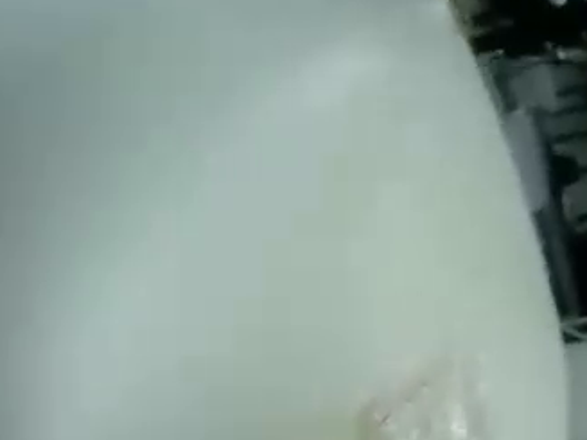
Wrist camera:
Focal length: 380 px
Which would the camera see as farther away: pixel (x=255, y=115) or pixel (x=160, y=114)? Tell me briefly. That's pixel (x=255, y=115).
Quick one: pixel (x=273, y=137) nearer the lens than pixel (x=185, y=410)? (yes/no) No.
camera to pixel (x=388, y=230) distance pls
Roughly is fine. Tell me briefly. Somewhere near 6 inches.
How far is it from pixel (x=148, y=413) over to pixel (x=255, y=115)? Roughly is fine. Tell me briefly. roughly 3 inches
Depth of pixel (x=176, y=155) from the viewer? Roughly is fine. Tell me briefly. Its depth is about 3 inches.
